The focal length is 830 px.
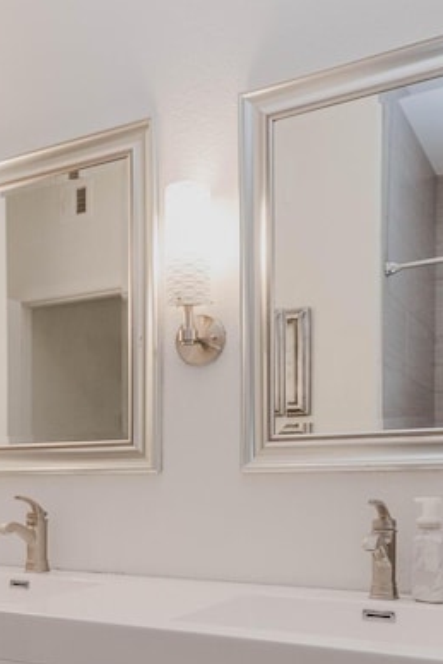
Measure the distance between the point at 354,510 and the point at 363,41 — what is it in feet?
2.89

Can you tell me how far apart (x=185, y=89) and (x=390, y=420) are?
826 millimetres

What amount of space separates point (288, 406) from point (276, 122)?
57 centimetres

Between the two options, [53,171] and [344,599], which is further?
[53,171]

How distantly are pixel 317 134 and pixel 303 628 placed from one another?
36.9 inches

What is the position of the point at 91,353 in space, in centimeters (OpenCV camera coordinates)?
(-30, 5, 188)

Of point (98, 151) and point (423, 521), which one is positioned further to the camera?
point (98, 151)

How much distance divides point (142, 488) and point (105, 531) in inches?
5.5

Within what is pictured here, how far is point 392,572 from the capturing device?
1.44m

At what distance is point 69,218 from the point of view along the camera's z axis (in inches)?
77.3

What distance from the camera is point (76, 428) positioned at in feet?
6.15

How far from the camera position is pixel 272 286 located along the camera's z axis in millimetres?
1696

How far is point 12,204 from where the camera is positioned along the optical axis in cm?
205

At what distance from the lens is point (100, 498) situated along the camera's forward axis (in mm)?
1823

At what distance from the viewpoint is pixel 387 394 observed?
1.57 meters

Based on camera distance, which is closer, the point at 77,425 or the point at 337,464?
the point at 337,464

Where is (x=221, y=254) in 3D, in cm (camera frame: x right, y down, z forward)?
(0, -15, 175)

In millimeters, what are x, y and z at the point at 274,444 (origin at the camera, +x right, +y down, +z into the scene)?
(102, 224, 1644)

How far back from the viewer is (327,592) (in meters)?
1.52

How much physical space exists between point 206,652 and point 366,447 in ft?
1.92

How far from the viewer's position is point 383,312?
5.25 feet
